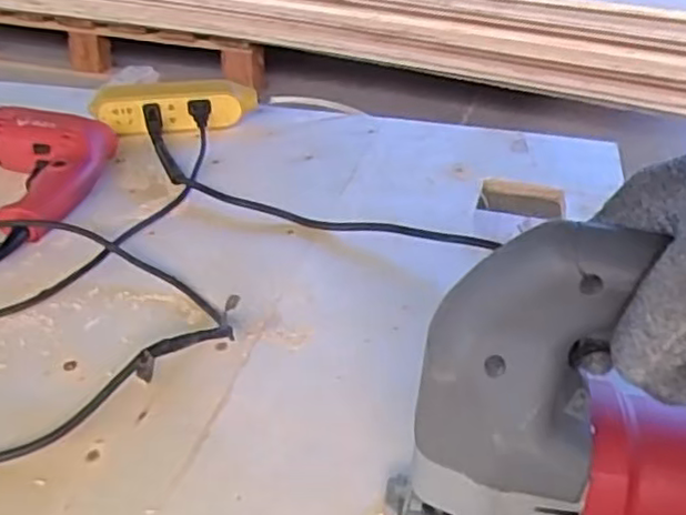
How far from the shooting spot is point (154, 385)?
513 millimetres

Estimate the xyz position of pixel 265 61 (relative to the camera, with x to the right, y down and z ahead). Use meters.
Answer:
(-0.192, -0.487, 1.821)

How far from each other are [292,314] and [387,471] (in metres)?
0.18

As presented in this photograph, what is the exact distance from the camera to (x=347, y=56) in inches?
63.14

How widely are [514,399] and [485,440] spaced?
23 millimetres

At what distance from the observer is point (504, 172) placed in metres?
0.83

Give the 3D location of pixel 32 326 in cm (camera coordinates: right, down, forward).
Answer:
(-24.3, 5.4, 57.3)

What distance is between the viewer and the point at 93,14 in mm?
1740

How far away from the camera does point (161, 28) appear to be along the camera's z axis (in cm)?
170.9

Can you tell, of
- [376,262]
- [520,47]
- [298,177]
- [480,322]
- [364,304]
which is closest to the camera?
[480,322]

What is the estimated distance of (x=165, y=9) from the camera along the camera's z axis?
5.455 ft

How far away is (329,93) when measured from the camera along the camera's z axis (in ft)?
6.30

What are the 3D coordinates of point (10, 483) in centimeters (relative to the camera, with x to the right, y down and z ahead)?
(-20.0, 13.6, 44.0)

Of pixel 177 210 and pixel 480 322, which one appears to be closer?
pixel 480 322

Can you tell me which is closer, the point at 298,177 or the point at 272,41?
the point at 298,177

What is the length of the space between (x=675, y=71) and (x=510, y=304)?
1306mm

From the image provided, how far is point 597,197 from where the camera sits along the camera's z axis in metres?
0.79

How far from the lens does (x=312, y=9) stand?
1546 mm

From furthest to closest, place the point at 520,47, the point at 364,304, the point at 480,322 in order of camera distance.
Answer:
the point at 520,47 → the point at 364,304 → the point at 480,322

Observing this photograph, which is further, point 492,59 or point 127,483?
point 492,59

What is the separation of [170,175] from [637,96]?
1.06 metres

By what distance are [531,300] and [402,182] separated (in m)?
0.52

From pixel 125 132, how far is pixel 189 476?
1.856ft
